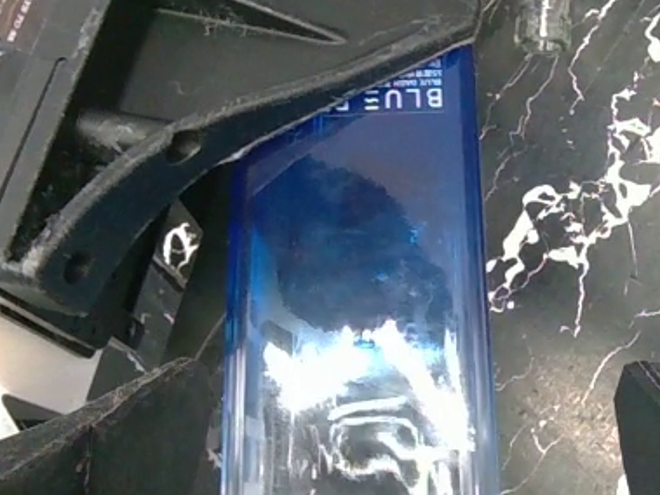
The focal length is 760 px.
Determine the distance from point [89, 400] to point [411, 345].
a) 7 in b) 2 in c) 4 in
c
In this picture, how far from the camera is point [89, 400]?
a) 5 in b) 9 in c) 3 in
b
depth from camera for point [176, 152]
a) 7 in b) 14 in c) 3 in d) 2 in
a
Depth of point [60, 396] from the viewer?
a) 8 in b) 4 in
a
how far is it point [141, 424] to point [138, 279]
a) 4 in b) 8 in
a
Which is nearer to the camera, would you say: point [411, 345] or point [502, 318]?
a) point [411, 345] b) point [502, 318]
a
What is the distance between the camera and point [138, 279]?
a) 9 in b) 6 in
a
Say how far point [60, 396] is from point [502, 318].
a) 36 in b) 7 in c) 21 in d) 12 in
d
